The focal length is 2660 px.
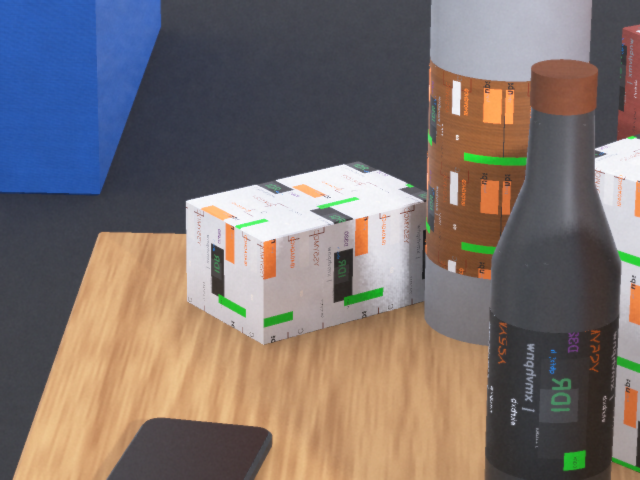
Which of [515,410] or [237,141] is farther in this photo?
[237,141]

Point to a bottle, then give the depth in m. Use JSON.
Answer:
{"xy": [554, 298], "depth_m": 1.201}

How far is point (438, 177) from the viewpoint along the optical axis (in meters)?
1.47

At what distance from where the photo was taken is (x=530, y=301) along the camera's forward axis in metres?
1.21

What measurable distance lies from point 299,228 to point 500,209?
0.11m

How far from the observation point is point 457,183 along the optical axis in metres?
1.46

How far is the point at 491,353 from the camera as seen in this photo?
1.24 m

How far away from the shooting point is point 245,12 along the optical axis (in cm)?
485.7

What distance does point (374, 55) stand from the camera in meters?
4.61

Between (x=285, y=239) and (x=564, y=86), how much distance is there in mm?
324

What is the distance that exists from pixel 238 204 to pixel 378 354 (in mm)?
122

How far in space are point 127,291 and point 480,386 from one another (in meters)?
0.24

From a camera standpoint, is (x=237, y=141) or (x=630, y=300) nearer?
(x=630, y=300)

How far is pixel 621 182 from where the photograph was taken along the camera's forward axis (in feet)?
4.25

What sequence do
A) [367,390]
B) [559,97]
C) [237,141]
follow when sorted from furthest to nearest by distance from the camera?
[237,141] > [367,390] > [559,97]

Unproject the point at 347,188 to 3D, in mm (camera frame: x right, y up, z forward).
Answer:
(16, 30, 1542)

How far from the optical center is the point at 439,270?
149.1 centimetres

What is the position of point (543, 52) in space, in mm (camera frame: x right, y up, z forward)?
(120, 101, 1428)
